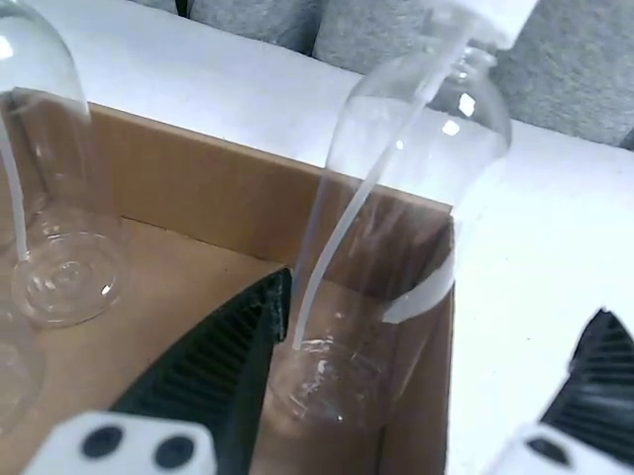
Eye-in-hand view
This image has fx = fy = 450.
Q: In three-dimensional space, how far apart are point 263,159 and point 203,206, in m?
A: 0.039 metres
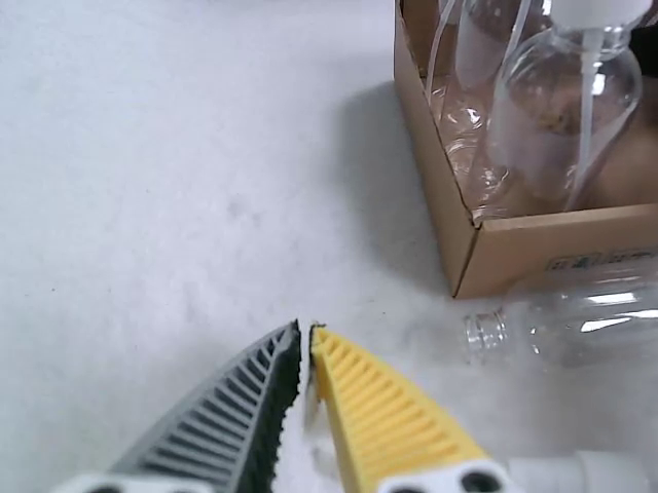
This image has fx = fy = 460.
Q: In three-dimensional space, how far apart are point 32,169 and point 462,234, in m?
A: 0.238 metres
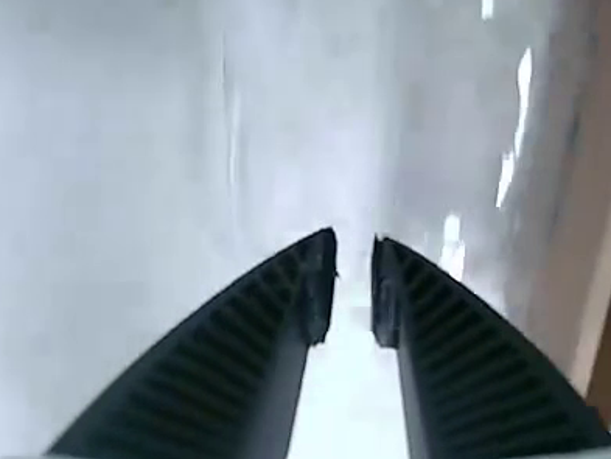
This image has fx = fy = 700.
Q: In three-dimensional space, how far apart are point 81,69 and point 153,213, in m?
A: 0.042 metres
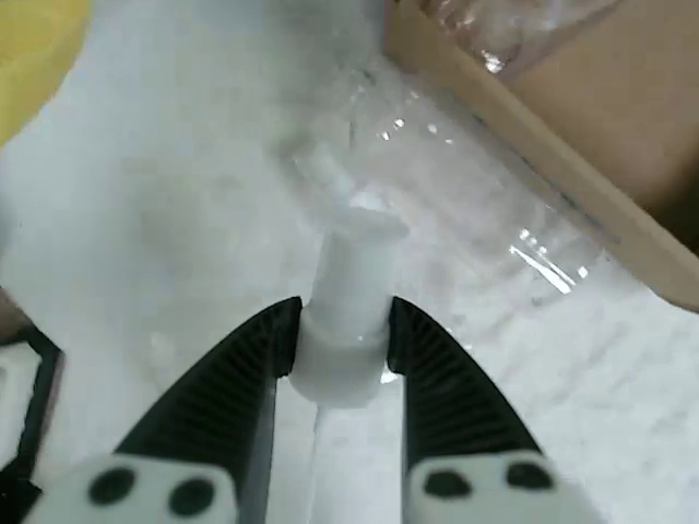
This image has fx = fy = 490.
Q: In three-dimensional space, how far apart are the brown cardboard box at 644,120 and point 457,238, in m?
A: 0.093 metres
